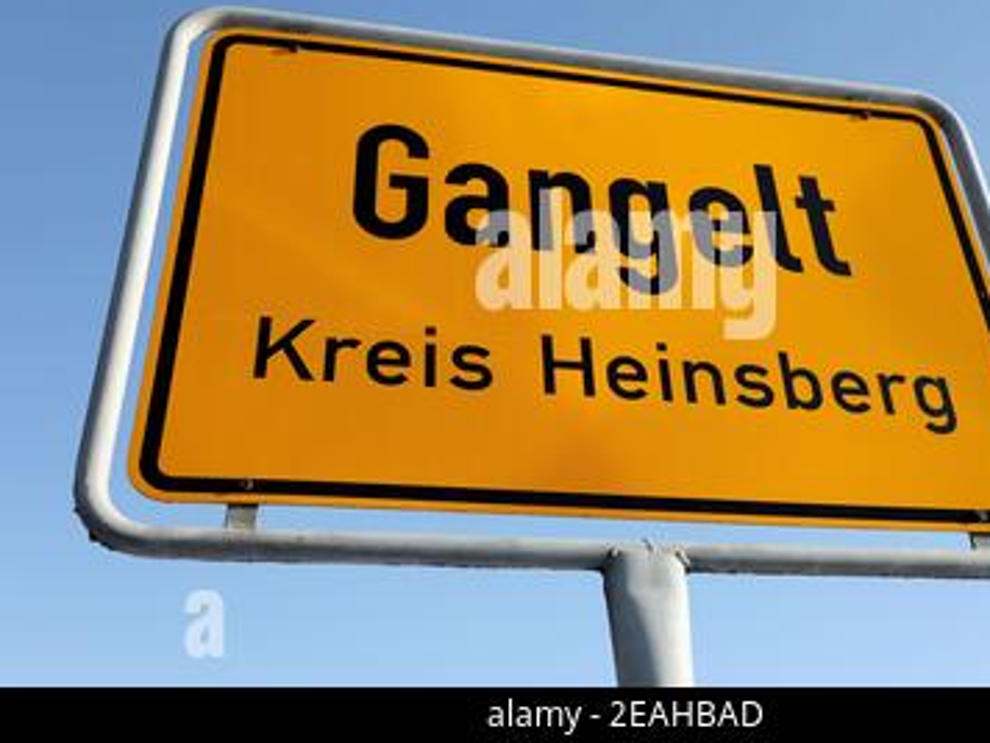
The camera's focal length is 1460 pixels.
<question>What's the 3D distance the grey metal pole at (649,619) to the metal sign frame at (618,560) (feet)?</question>
<answer>I get 0.2 ft.</answer>
<question>Depth-wise, which is further back, the grey metal pole or pixel (490,171)?</question>
<answer>Pixel (490,171) lies farther out.</answer>
<question>Estimate the distance from the camera to the metal sign frame. [feet]</question>
<answer>5.1 ft or so.</answer>
<question>Measure pixel (273,365) to pixel (357,121), straight line. [feet]</question>
<answer>Estimated: 1.4 ft.</answer>
<question>What's the depth of pixel (474,310) in this frame (feet)?</question>
<answer>It's 5.8 ft away.</answer>
<question>Estimate depth: pixel (357,121). [feet]</question>
<answer>Pixel (357,121) sits about 6.4 ft away.</answer>
